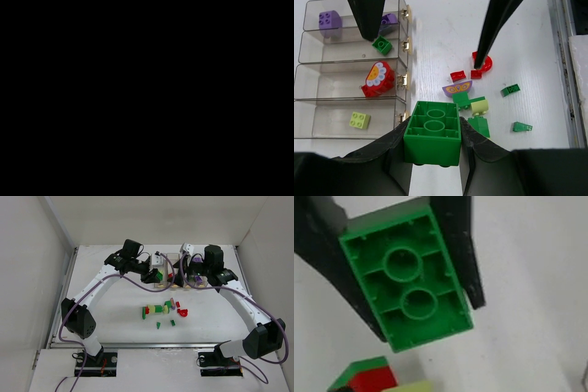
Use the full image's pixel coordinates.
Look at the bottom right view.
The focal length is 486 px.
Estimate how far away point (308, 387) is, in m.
0.443
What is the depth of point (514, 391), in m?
0.433
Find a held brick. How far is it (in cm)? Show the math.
Location: (406, 276)
Edges: (381, 211), (430, 341)
Size in pixels = sqrt((430 - 381)^2 + (341 - 211)^2) = 139 px
Real size ≈ 5.0 cm
Distance from the camera = focal length * real size / size in pixels = 486 * 5.0 / 139 = 17.5 cm
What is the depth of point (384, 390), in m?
0.384
